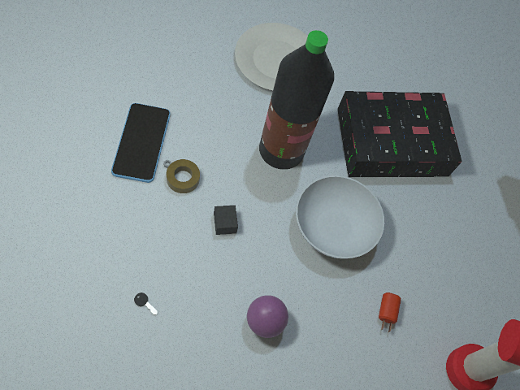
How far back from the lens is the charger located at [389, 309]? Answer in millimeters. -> About 967 mm
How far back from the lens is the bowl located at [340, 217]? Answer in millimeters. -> About 1052 mm
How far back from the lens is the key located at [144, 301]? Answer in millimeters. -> About 938 mm
